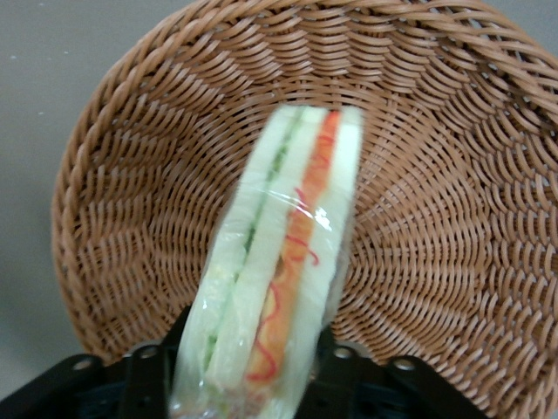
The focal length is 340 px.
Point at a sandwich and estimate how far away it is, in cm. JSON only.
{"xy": [279, 253], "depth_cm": 12.7}
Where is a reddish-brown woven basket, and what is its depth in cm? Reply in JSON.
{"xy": [436, 175], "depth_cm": 19.7}
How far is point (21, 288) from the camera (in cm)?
26.0
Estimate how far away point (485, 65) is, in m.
0.15
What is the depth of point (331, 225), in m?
0.13
